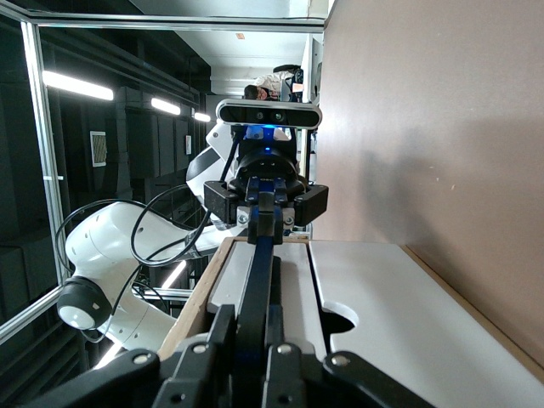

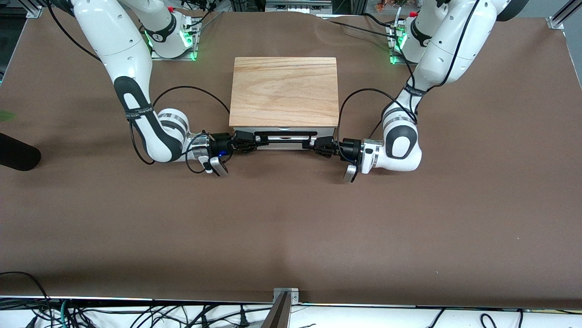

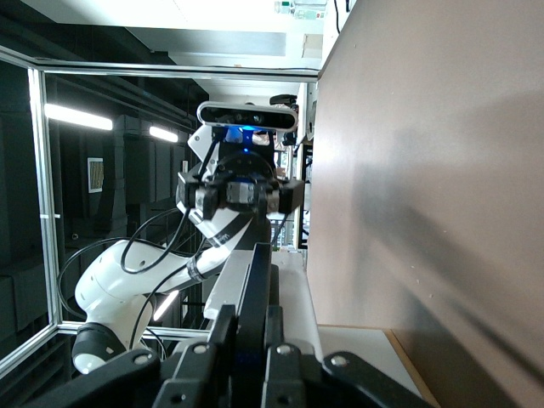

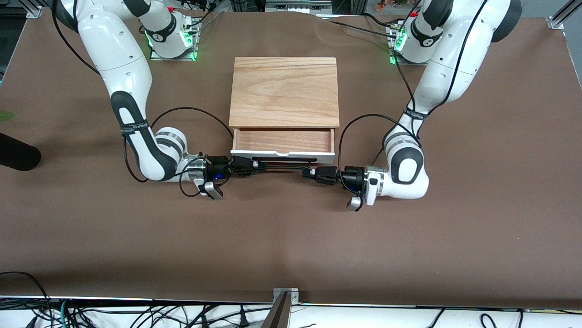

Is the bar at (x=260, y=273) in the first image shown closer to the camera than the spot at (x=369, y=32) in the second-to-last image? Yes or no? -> Yes
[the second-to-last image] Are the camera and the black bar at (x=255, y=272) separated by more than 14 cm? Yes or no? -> Yes
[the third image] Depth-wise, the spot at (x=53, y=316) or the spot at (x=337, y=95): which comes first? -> The spot at (x=337, y=95)
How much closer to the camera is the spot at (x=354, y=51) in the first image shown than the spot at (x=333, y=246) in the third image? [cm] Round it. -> 11 cm
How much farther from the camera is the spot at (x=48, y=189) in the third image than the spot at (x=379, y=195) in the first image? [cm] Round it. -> 92 cm
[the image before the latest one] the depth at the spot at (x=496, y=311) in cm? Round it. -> 21 cm
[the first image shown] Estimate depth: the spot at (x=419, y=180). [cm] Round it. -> 35 cm
